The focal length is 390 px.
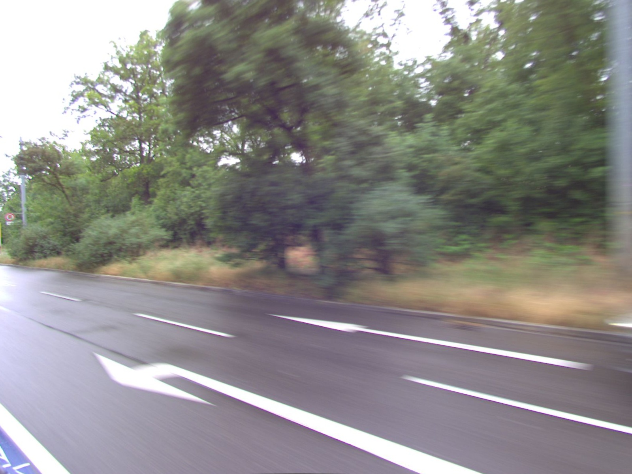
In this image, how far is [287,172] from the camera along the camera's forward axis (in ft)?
31.8

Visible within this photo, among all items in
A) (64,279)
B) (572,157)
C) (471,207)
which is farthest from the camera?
(64,279)

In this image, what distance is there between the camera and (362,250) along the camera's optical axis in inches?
346

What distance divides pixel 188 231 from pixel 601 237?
21.5 metres

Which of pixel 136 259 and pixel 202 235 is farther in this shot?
pixel 202 235

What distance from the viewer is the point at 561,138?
41.6ft

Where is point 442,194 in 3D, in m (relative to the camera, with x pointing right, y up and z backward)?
(5.16, 1.68, -16.33)

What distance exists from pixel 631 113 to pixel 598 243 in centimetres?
655

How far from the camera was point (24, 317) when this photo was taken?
7.71m

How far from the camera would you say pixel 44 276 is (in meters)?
17.7

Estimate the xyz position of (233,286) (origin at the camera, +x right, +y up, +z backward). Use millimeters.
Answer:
(-2358, -1380, -11143)

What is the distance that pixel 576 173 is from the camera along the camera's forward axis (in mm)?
12073

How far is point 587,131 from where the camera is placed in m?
12.5

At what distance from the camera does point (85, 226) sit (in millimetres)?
19163

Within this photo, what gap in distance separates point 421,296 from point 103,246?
15.2 metres

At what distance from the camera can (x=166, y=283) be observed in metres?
13.0

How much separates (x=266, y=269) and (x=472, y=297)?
263 inches

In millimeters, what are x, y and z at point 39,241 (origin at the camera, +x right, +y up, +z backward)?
(-16684, -273, -23195)

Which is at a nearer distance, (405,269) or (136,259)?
(405,269)

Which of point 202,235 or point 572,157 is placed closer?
point 572,157

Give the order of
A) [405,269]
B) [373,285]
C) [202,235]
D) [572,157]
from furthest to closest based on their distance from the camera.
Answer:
[202,235] > [572,157] > [405,269] > [373,285]

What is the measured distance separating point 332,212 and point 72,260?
18479 mm

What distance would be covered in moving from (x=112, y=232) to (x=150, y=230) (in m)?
2.63
